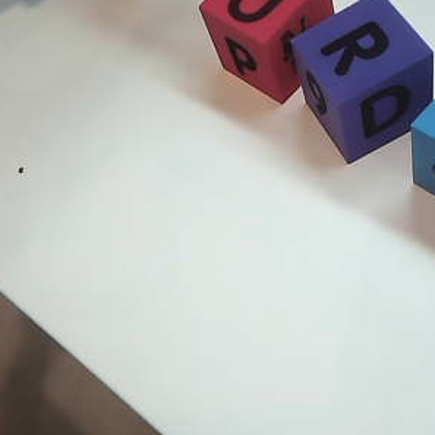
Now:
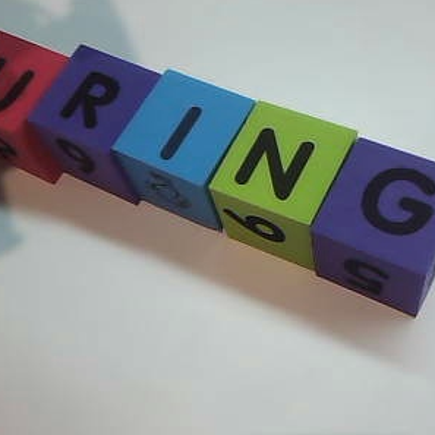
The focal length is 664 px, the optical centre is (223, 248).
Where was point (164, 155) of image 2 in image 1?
out of view
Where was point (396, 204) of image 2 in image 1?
out of view
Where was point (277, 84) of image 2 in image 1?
out of view
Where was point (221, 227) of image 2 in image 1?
out of view
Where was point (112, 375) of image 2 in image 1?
[359, 360]
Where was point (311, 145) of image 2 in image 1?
out of view
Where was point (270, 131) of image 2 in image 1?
out of view
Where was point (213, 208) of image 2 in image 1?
out of view
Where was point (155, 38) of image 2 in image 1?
out of view
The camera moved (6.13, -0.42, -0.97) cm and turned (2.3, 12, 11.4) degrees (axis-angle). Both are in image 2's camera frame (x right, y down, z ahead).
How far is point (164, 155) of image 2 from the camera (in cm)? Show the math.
Match in image 1: out of view, so can't triangulate
Depth by eye ≈ 30.5 cm
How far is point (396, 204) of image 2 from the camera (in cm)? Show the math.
Match in image 1: out of view, so can't triangulate
Depth by eye ≈ 27.5 cm
